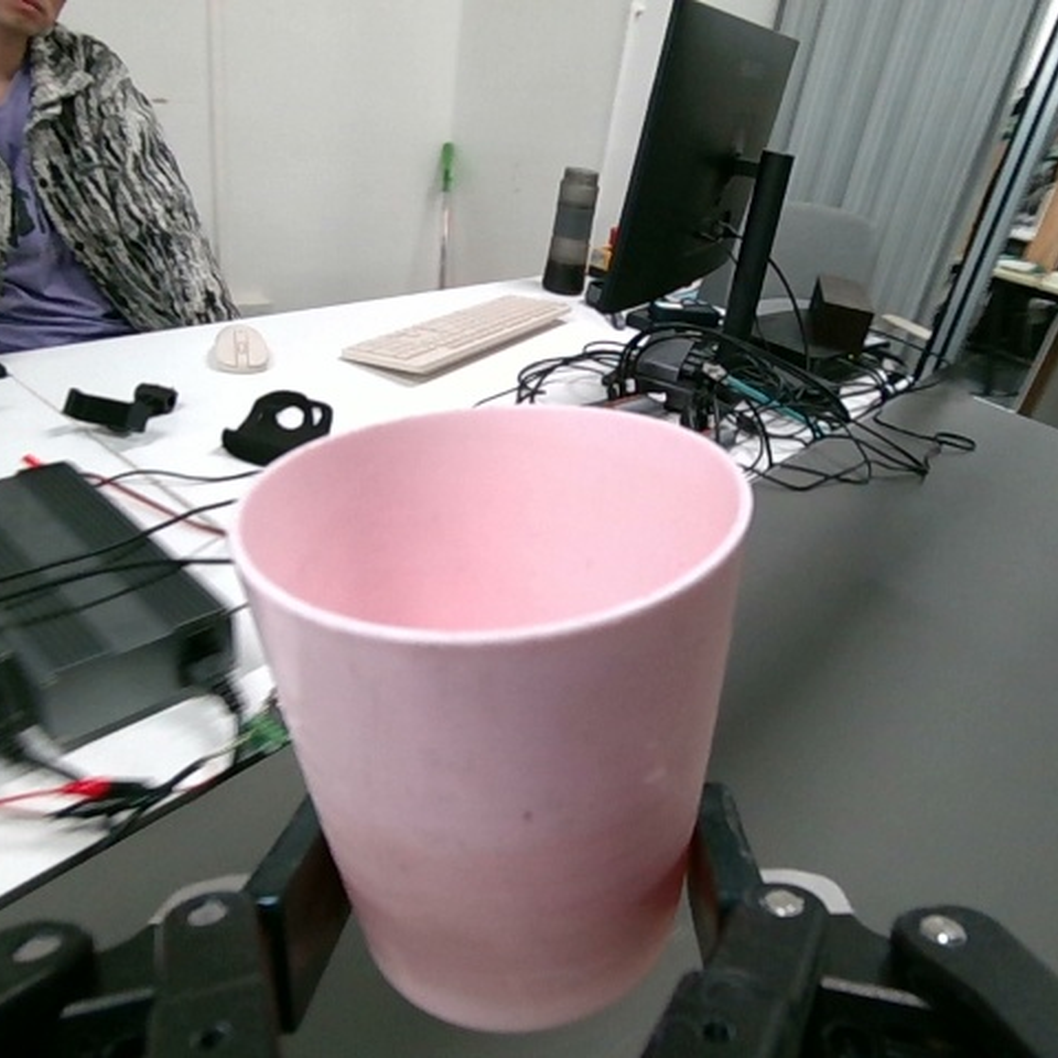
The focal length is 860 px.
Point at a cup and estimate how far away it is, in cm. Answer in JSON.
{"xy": [492, 589], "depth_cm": 16.0}
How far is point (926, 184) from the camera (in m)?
2.246
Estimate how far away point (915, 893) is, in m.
0.515
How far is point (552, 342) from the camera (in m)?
1.320
